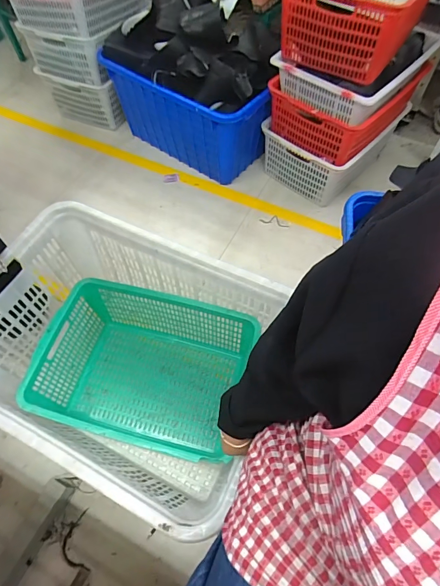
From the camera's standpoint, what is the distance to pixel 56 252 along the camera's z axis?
111.6 centimetres

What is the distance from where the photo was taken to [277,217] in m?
1.54

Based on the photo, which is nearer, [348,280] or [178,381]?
[348,280]

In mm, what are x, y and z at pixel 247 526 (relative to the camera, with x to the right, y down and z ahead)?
(34, 290, 446)

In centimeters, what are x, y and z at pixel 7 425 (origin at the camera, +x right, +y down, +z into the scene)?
(-44.0, 27.5, 74.3)

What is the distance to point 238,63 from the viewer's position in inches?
51.30

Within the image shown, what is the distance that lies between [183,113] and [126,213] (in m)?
0.47

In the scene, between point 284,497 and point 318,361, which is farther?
point 284,497

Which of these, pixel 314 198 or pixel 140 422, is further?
pixel 314 198

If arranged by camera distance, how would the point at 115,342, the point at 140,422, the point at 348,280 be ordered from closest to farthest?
the point at 348,280 → the point at 140,422 → the point at 115,342

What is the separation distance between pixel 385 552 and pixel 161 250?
0.86m

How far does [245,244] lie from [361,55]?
738 millimetres

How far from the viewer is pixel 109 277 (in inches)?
49.16

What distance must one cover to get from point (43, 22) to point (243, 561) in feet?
6.30

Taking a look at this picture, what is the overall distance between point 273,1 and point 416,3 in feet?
2.14

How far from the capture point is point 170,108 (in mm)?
1419

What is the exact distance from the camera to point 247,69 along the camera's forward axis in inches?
53.43

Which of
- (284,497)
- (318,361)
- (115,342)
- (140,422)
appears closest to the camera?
(318,361)

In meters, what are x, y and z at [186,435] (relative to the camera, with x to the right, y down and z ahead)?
(-0.101, 0.431, 1.090)

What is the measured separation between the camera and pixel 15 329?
1.09 metres

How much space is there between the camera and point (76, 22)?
4.686ft

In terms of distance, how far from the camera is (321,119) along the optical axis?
4.245ft

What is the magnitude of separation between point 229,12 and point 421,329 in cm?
157.8
